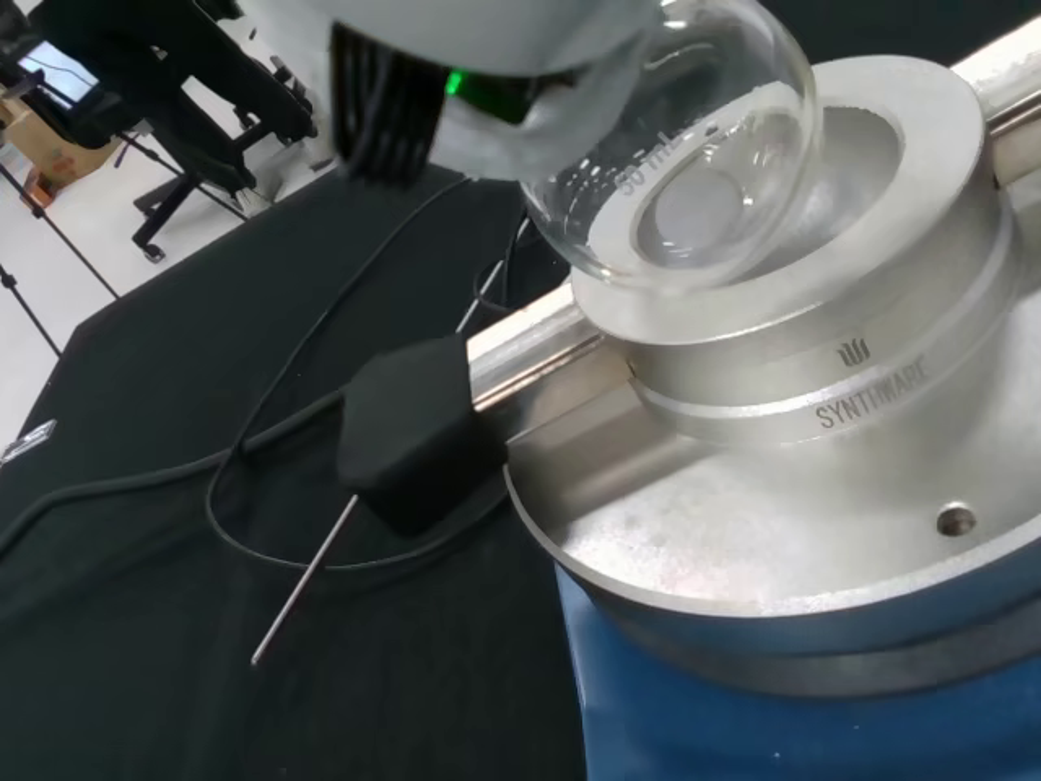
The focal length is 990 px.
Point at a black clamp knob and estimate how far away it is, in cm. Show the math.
Location: (415, 436)
Edge pixels: (337, 469), (479, 414)
Apparent size = √((479 − 337)² + (469 − 414)²) = 152 px
Actual size ≈ 3.1 cm
Distance from the camera = focal length × actual size / apparent size = 990 × 3.1 / 152 = 20.2 cm
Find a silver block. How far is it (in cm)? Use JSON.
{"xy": [846, 375], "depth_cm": 16.3}
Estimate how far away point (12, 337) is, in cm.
324.3
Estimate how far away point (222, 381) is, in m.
0.542
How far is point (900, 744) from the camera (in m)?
0.163
